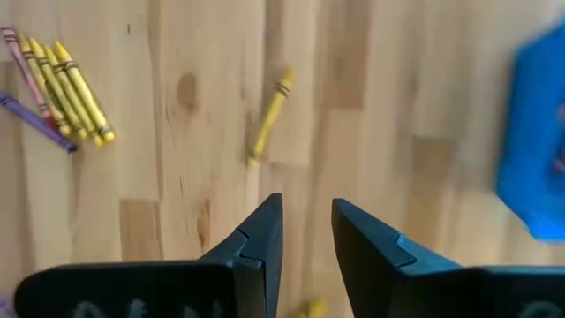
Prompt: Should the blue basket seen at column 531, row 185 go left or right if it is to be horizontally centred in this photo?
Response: left

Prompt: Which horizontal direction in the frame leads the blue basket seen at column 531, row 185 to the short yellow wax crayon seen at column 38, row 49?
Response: left

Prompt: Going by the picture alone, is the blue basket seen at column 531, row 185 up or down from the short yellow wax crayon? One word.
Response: down

